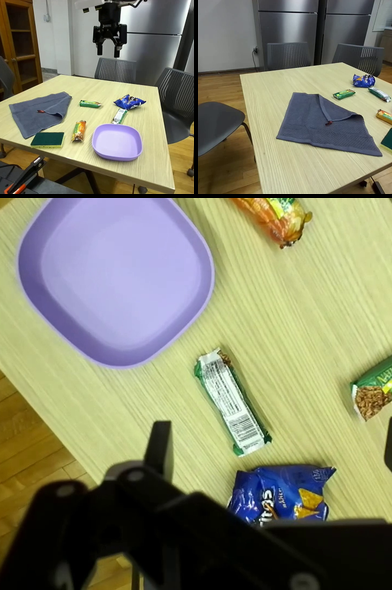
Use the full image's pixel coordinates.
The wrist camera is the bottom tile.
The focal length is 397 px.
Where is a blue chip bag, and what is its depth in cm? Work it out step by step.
Pixel: (282, 491)
Endpoints: (230, 497), (323, 491)
Span in pixels = sqrt((323 - 230)^2 + (497 - 491)^2) = 93 px
Actual span ≈ 11.3 cm
Depth = focal length * actual span / span in pixels = 397 * 11.3 / 93 = 48.2 cm
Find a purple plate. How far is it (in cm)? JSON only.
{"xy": [119, 273], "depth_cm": 43.7}
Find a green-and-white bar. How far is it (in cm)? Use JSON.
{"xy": [231, 401], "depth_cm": 45.8}
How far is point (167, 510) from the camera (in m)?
0.092
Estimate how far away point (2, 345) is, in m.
0.469
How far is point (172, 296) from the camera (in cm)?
44.4
